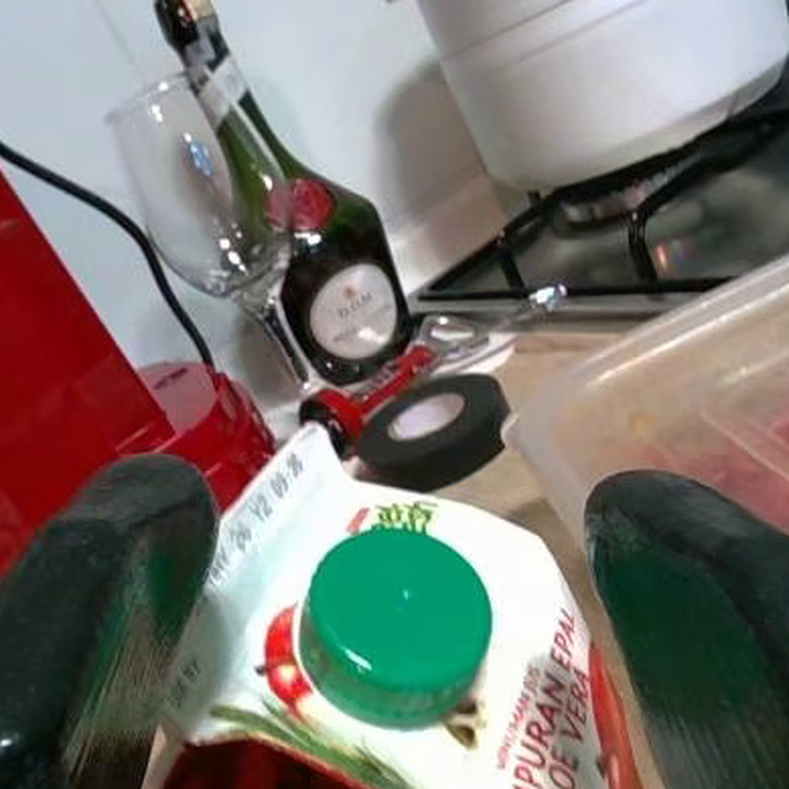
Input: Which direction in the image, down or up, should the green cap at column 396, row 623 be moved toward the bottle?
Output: up
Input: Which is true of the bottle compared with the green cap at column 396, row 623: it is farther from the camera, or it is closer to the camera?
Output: farther
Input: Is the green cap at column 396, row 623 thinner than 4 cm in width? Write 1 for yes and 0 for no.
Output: 1
